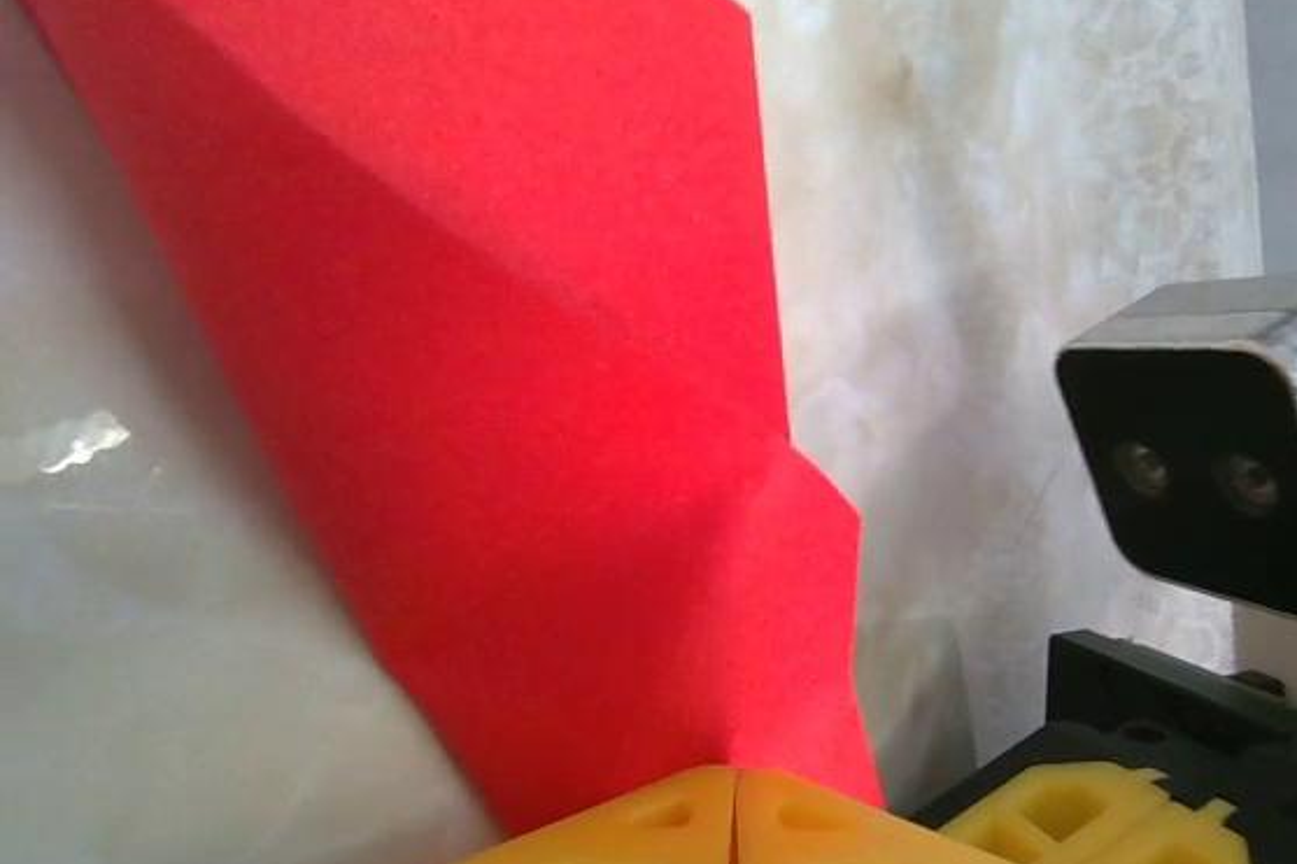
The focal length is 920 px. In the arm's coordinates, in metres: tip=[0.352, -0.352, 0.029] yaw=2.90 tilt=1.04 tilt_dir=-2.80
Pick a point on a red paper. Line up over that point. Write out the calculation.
Red paper: at (436, 154)
Spot straight below the gripper: (646, 791)
Offset right in the picture ≈ -0.032 m
Offset up in the picture ≈ 0.060 m
Picture right, in the arm's axes = (cos(yaw), sin(yaw)) = (cos(2.90), sin(2.90)) = (-0.971, 0.239)
Picture up, in the arm's axes = (-sin(yaw), cos(yaw)) = (-0.239, -0.971)
Move = offset right · picture right + offset up · picture up = -0.032 · (-0.971, 0.239) + 0.060 · (-0.239, -0.971) = (0.017, -0.066) m
New position = tip + move = (0.352, -0.352) + (0.017, -0.066) = (0.369, -0.418) m
Length of the move = √(0.017² + (-0.066)²) = 0.068 m
Lined up before moving (within 0.02 m)? 0.068 ≥ 0.02, so no
